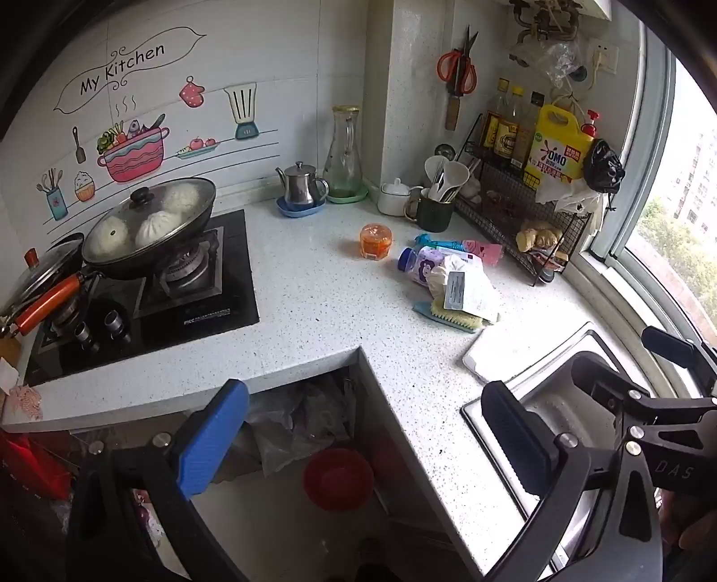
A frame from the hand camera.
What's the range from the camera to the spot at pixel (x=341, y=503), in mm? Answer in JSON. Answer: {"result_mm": 684}
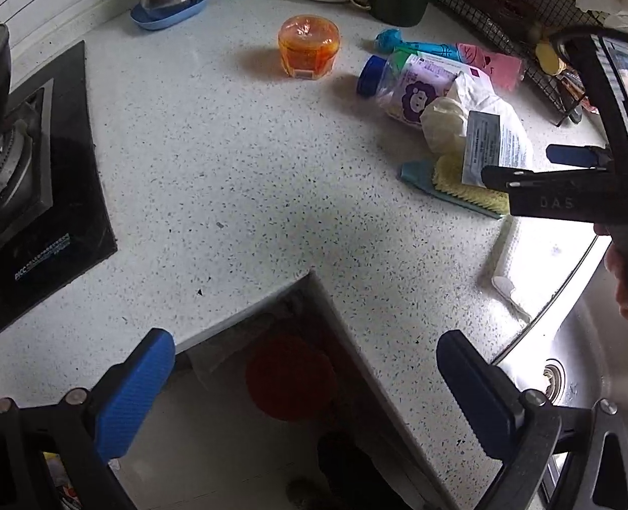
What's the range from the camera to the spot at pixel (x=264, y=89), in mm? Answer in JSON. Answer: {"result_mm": 278}
